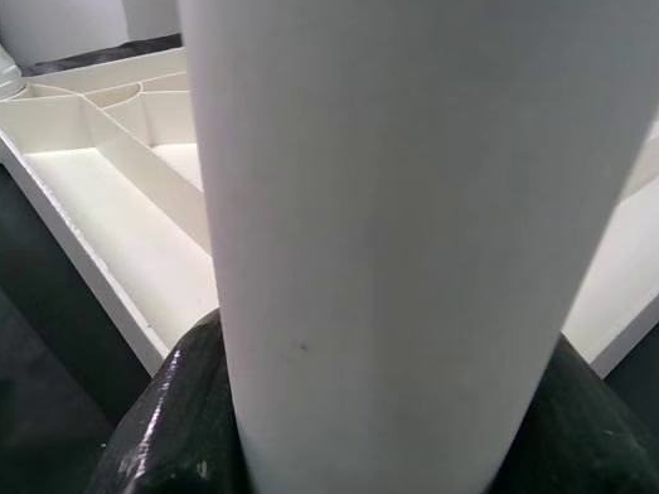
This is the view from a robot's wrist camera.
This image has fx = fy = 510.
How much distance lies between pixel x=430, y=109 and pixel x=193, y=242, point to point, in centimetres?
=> Somewhere around 19.4cm.
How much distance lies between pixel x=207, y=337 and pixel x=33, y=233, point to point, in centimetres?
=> Somewhere around 22.8cm.
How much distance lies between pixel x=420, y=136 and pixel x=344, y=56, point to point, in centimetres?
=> Somewhere around 0.9cm.
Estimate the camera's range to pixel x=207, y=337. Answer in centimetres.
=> Roughly 6.9cm from the viewpoint.
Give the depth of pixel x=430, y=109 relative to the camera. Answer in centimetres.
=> Pixel x=430, y=109 sits about 4.3cm away.
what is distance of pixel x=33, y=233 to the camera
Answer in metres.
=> 0.253m or so.
